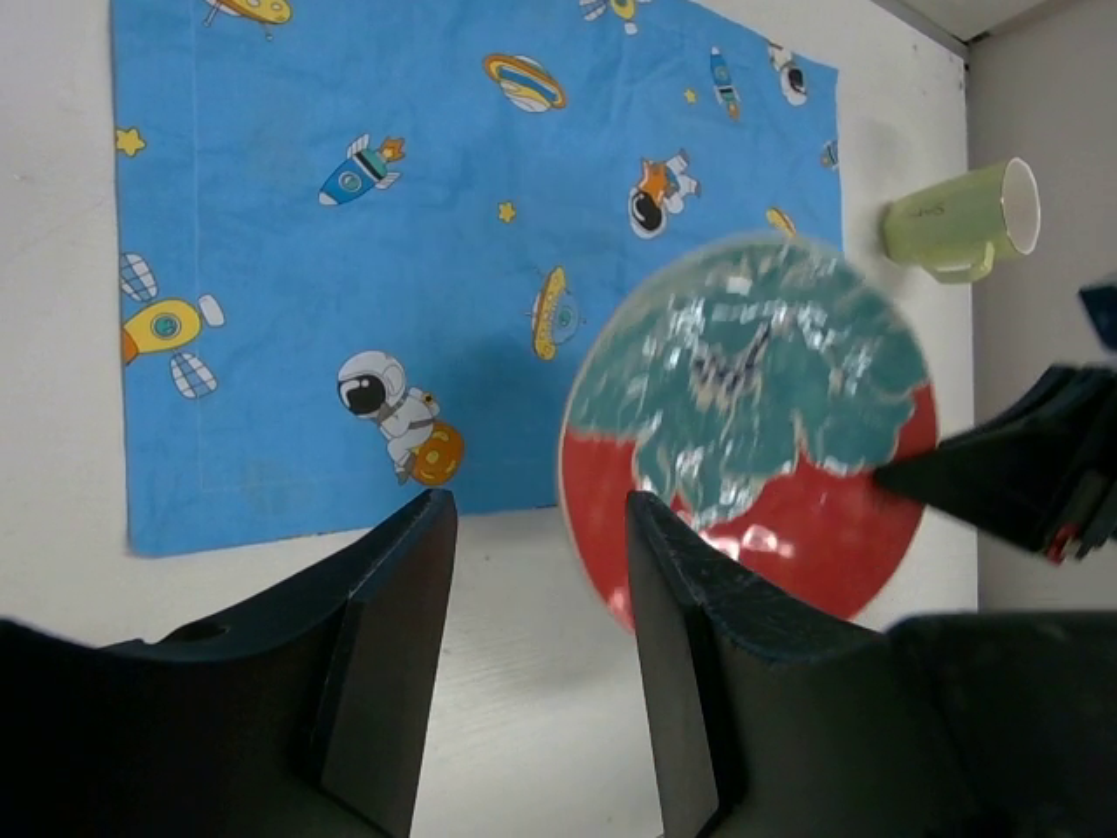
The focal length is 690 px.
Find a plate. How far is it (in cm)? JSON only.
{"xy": [746, 391], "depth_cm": 34.3}
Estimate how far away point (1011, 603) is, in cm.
80.2
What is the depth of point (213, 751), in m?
0.06
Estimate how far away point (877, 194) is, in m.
0.65
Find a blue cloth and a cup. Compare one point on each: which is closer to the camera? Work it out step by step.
Blue cloth: pixel (332, 283), depth ≈ 34.2 cm
Cup: pixel (974, 219), depth ≈ 58.3 cm
Compare the depths: 34.2 < 58.3
Closer to the camera: blue cloth
